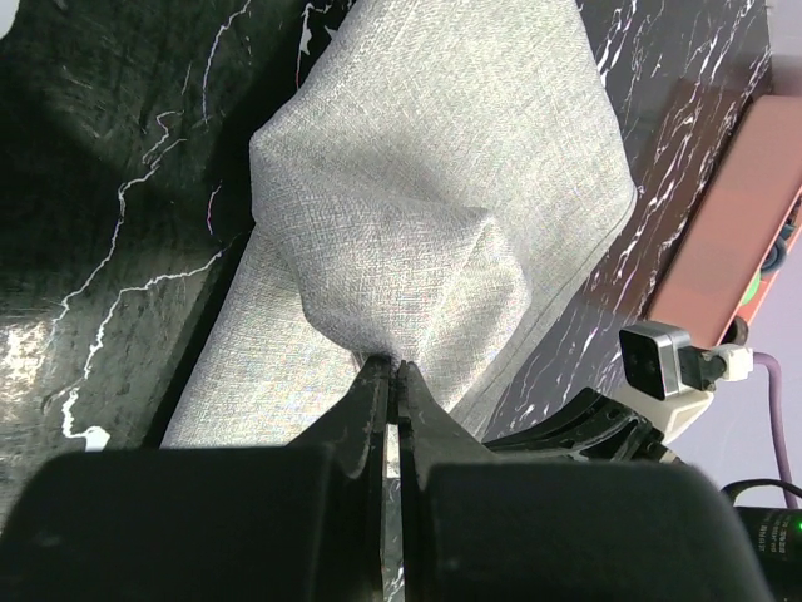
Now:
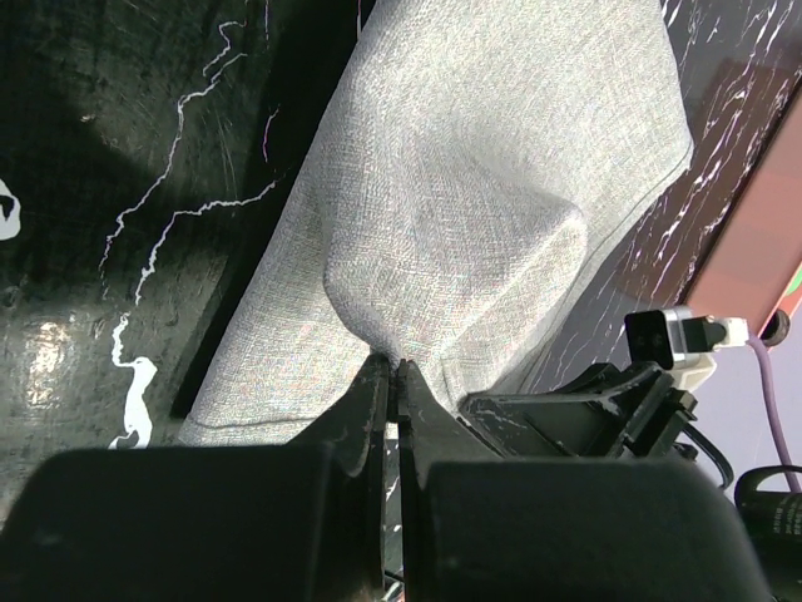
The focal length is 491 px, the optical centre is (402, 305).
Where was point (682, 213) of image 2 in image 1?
[638, 233]
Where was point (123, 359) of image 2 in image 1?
[74, 430]
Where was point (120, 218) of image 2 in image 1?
[65, 302]
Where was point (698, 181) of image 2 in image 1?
[653, 202]
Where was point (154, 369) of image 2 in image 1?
[107, 436]
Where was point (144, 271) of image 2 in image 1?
[92, 347]
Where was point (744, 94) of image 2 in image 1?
[693, 119]
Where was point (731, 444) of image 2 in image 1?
[698, 446]
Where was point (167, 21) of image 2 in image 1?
[103, 118]
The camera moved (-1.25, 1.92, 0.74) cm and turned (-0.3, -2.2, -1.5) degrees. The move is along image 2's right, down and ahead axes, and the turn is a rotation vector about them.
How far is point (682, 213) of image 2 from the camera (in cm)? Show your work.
In image 1: (638, 233)
Lens distortion: small
With the camera's turn undone = (638, 233) rotated by (0.3, 2.2, 1.5) degrees = (664, 236)
Shift in y = 236 - 213 = 23 px
Pixels from centre = 236 - 305 = -69 px
Depth = (focal length * move down - pixels from centre * move ahead) / shift = (491 * 1.92 - (-69) * 0.74) / 23 = (942.72 - (-51.06)) / 23 = 993.78 / 23 = 43.2 cm
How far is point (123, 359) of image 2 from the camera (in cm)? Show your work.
In image 1: (74, 430)
Lens distortion: small
With the camera's turn undone = (74, 430) rotated by (0.3, 2.2, 1.5) degrees = (98, 416)
Shift in y = 416 - 359 = 57 px
Pixels from centre = 416 - 305 = 111 px
Depth = (focal length * move down - pixels from centre * move ahead) / shift = (491 * 1.92 - 111 * 0.74) / 57 = (942.72 - 82.14) / 57 = 860.58 / 57 = 15.1 cm
